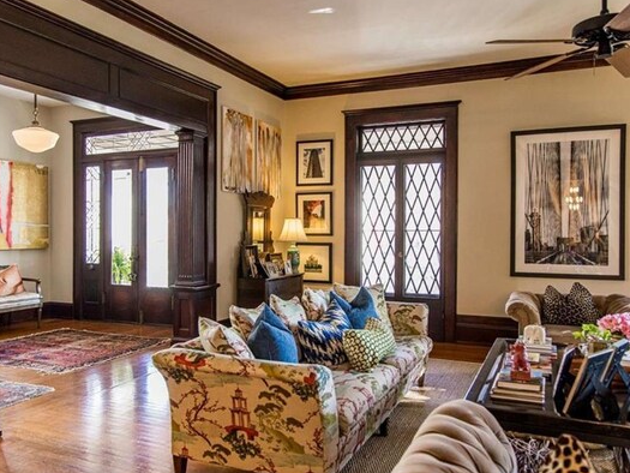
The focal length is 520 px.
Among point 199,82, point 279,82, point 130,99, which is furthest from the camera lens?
point 279,82

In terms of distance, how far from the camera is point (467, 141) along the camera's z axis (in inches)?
250

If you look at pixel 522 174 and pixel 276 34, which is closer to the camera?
pixel 276 34

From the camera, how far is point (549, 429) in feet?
7.56

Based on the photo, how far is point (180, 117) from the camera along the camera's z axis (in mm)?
5237

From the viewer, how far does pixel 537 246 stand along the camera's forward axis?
237 inches

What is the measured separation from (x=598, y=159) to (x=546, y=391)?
4.05m

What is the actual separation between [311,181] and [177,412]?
4.77m

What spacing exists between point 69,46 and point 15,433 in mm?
2846

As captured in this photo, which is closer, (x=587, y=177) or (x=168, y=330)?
(x=587, y=177)

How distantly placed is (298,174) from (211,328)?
4.65m

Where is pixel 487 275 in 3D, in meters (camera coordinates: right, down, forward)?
(2.07, 0.47, 6.24)

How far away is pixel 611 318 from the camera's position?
3088 mm

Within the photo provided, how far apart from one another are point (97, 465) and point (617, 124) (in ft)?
19.4

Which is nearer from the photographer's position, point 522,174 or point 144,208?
point 522,174

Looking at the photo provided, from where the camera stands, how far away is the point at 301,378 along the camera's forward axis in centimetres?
235

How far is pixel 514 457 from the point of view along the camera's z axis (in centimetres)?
136

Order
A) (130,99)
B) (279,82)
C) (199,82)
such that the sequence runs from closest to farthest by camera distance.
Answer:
1. (130,99)
2. (199,82)
3. (279,82)

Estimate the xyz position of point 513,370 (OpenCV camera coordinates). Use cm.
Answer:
(104, 70, 273)

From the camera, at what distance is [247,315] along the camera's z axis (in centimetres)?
317

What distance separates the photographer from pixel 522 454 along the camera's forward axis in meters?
2.77

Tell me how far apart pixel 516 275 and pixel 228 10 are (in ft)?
14.0

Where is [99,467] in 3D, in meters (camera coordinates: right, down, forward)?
(-1.25, 1.33, 2.94)
